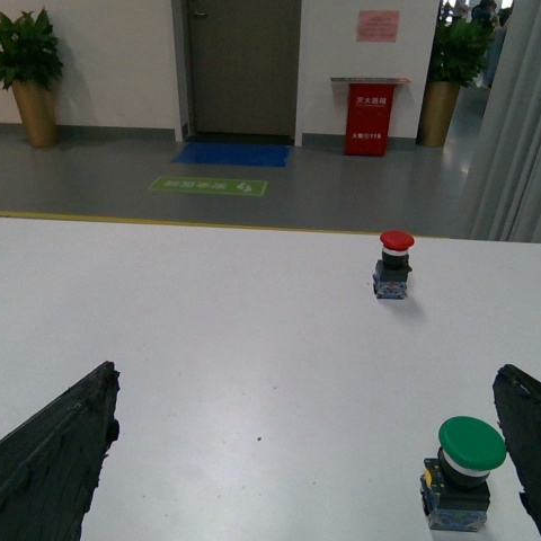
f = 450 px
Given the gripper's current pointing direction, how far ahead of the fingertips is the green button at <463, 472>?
The along-axis distance from the fingertips to the green button at <463, 472> works out to 3.5 inches.
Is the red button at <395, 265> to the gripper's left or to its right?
Measured against the claw, the red button at <395, 265> lies right.
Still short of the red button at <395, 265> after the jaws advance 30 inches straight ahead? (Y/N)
N
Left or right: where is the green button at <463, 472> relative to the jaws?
To reach the green button at <463, 472>, the hand has to go right.
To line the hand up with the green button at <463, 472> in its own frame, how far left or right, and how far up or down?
Aligning the claw with the green button at <463, 472> in the gripper's own frame takes 4.2 inches right and 6.1 inches down.
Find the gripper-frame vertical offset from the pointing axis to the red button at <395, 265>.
The TCP, moving up or down in the end effector's frame to center on the red button at <395, 265>, needs to go 6.7 inches down.
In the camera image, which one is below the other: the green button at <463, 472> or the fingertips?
The green button at <463, 472> appears below the fingertips in the camera image.
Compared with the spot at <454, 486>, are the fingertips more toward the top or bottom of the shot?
The fingertips are closer to the top edge than the spot at <454, 486>.
